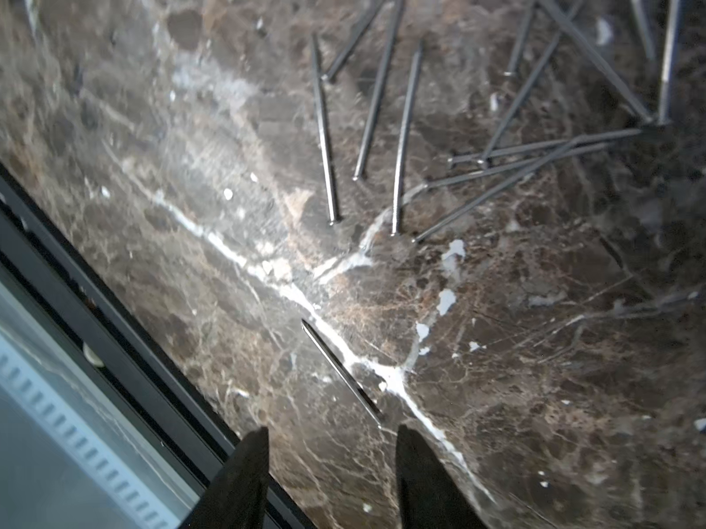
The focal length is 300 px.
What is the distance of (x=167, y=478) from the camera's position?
0.670 ft

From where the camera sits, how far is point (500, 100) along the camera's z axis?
0.419 ft

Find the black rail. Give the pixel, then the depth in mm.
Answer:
(69, 283), 172 mm

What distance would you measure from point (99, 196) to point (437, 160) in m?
0.178

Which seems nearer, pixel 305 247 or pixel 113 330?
pixel 305 247

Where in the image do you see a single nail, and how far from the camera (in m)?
(340, 370), 0.170 m

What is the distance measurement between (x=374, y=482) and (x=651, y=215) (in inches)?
7.70

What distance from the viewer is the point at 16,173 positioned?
15.3cm

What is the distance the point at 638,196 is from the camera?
13.4cm

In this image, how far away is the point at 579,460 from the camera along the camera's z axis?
17.3 cm

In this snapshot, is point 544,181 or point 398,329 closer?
point 544,181

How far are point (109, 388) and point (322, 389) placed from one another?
0.150 meters

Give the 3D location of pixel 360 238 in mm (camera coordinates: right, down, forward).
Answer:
(3, -12, 148)

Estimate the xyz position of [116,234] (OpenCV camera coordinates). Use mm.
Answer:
(-135, -16, 158)

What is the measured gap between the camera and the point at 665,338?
0.492 feet

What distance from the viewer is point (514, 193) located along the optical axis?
13.7 centimetres

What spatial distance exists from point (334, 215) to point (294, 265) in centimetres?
3.3

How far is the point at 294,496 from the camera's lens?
0.202 metres

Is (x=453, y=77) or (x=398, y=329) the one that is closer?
(x=453, y=77)
